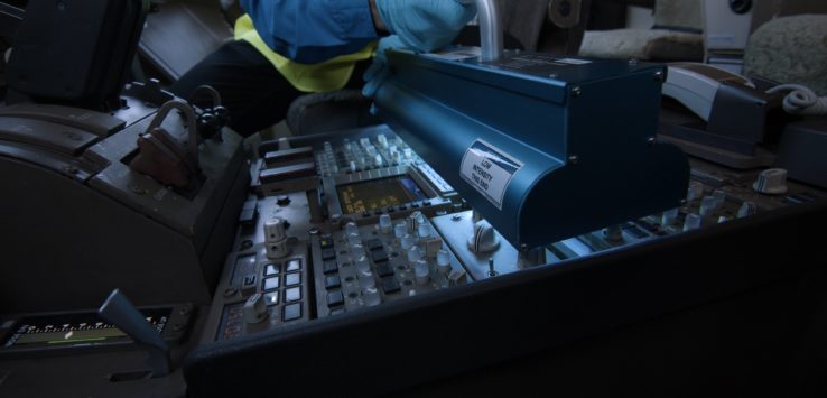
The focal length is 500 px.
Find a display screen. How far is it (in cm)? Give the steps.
Position in the image: (379, 194)
Edge pixels: (338, 199), (421, 188)
Size in pixels = √((421 − 338)² + (199 − 188)²) = 84 px
Physical size ≈ 11.3 cm
Depth = focal length × physical size ÷ size in pixels = 500 × 11.3 ÷ 84 = 67.3 cm
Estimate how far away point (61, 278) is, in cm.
48.8
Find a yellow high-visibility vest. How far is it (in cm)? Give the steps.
Position in the image: (305, 71)
Edge pixels: (235, 38), (350, 76)
Size in pixels = √((350 − 235)² + (76 − 38)²) = 121 px
Physical size ≈ 24.2 cm
Depth = focal length × physical size ÷ size in pixels = 500 × 24.2 ÷ 121 = 100.0 cm
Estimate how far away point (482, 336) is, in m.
0.401
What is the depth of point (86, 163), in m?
0.490
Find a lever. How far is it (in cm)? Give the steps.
Position in the image: (137, 330)
Edge pixels: (109, 295), (169, 369)
Size in pixels = √((169 − 109)² + (369 − 295)²) = 95 px
Physical size ≈ 7.7 cm
Depth = focal length × physical size ÷ size in pixels = 500 × 7.7 ÷ 95 = 40.5 cm
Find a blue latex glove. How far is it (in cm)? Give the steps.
Position in the image: (380, 65)
Edge pixels: (364, 95), (395, 35)
Size in pixels = √((395 − 364)² + (95 − 35)²) = 68 px
Physical size ≈ 12.5 cm
Depth = focal length × physical size ÷ size in pixels = 500 × 12.5 ÷ 68 = 91.9 cm
